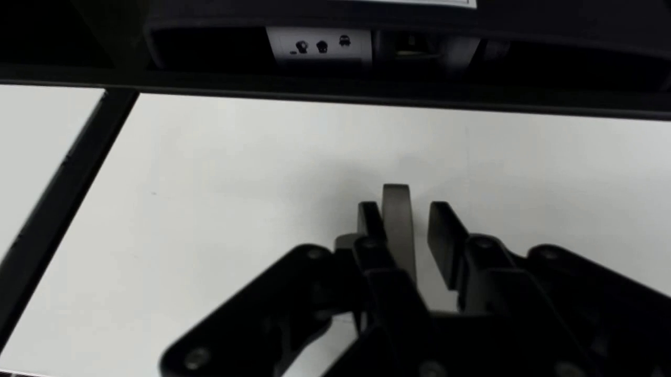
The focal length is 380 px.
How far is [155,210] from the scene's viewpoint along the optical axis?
0.22 meters

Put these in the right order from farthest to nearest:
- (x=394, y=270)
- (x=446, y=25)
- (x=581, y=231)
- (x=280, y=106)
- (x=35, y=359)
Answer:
(x=280, y=106) → (x=446, y=25) → (x=581, y=231) → (x=35, y=359) → (x=394, y=270)

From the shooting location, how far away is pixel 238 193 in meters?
0.22

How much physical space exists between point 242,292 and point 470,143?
178 mm

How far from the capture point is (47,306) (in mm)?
187

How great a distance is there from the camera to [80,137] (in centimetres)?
24.7

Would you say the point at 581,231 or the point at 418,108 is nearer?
the point at 581,231

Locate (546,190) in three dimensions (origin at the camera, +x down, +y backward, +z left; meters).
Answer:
(0.000, -0.212, -0.115)

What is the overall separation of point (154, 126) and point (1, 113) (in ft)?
0.36

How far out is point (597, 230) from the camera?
19.8 centimetres

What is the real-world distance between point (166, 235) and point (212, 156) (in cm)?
5.6

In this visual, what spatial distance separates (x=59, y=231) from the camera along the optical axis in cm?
21.0

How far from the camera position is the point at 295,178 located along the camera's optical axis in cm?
22.4

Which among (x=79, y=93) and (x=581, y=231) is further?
(x=79, y=93)

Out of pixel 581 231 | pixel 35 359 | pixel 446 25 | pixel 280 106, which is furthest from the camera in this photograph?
pixel 280 106

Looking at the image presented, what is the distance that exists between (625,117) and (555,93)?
0.04m

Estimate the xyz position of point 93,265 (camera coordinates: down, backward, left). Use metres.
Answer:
(0.039, -0.198, 0.126)

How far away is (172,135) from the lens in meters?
0.25

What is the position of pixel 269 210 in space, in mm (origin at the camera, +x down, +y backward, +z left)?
(11, -213, 38)

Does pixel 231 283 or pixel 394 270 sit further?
pixel 231 283

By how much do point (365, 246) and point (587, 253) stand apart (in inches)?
5.22

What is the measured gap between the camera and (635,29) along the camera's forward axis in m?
0.23

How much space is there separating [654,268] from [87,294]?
27.6 cm
